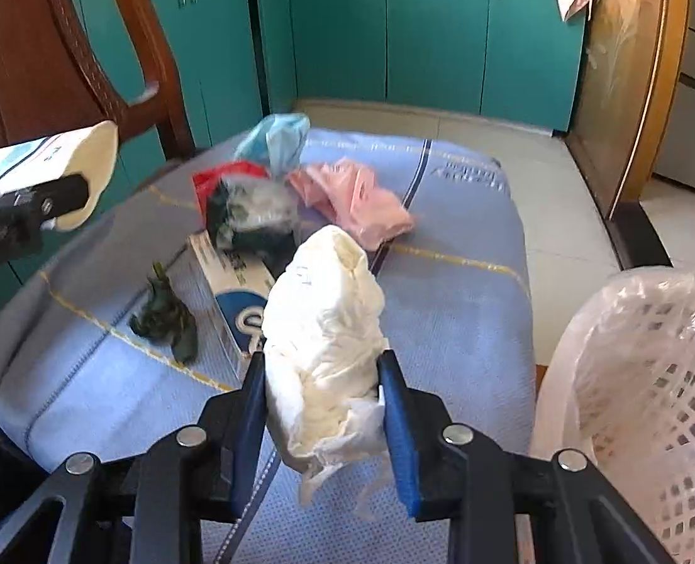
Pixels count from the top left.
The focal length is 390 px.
- Order the crumpled white tissue wad located at (326,335) and the flat box located at (231,291) by distance to the camera: which is closest?
= crumpled white tissue wad
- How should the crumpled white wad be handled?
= Grip it gently from both sides so that it doesn't tear or come apart.
- What's the camera depth reading for the point at (464,390) (inches)? Just the number.
= 8.3
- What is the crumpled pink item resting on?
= It is resting on the blue fabric surface.
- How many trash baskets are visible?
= There is one trash basket.
- what is distance of the blue woven table cover located at (458,297) to the camera
(in inches) Just the number.
= 10.3
- As seen in the photo, which lies farther from the camera: the point at (116,376) or the point at (70,453)?
= point at (116,376)
